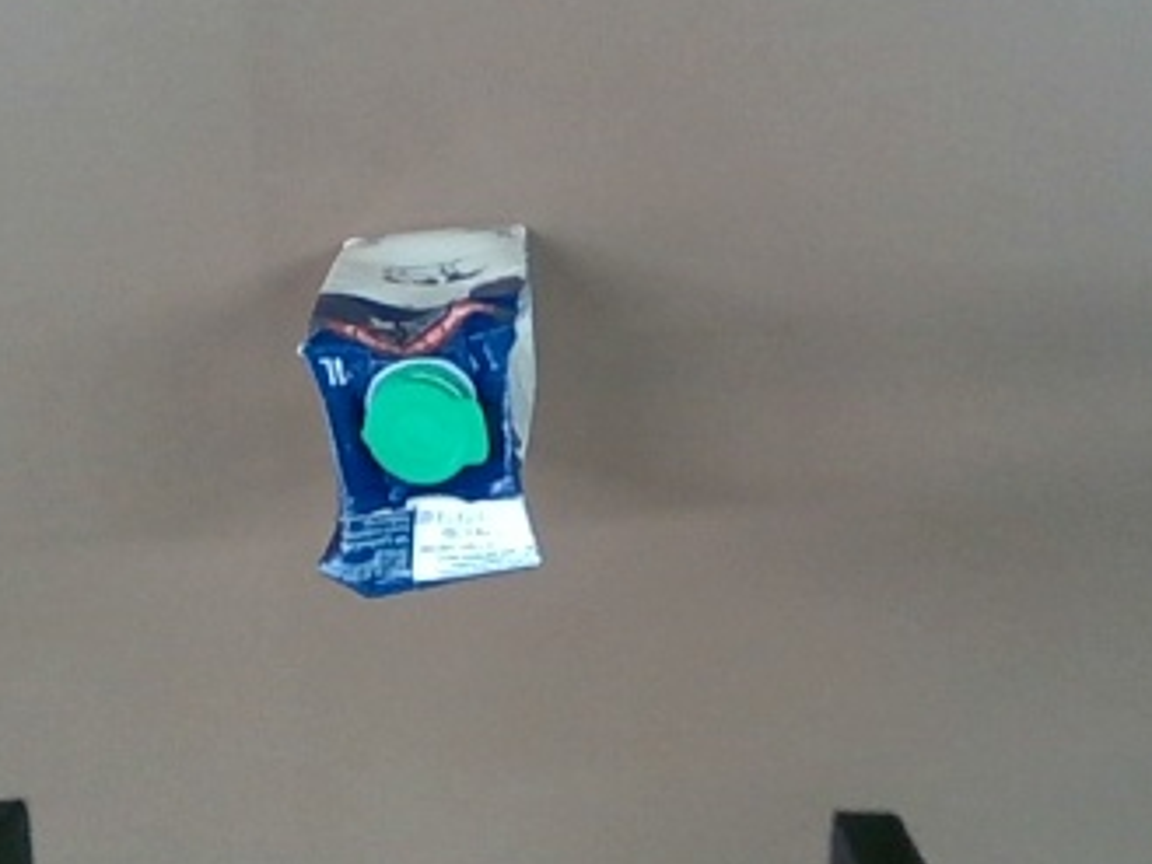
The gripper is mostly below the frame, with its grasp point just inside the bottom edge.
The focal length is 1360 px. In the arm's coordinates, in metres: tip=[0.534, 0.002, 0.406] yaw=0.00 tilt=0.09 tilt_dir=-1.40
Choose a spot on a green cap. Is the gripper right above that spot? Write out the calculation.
Green cap: at (421, 425)
Where the gripper would land: (473, 414)
Offset right in the picture ≈ -0.014 m
Offset up in the picture ≈ -0.004 m
Picture right, in the arm's axes = (cos(yaw), sin(yaw)) = (cos(0.00), sin(0.00)) = (1.000, 0.000)
Picture up, in the arm's axes = (-sin(yaw), cos(yaw)) = (0.000, 1.000)
Move = offset right · picture right + offset up · picture up = -0.014 · (1.000, 0.000) + (-0.004) · (0.000, 1.000) = (-0.014, -0.004) m
Target = tip + move = (0.534, 0.002) + (-0.014, -0.004) = (0.520, -0.002) m
Length of the move = √((-0.014)² + (-0.004)²) = 0.015 m
Lined up (within 0.02 m)? 0.015 < 0.02, so yes
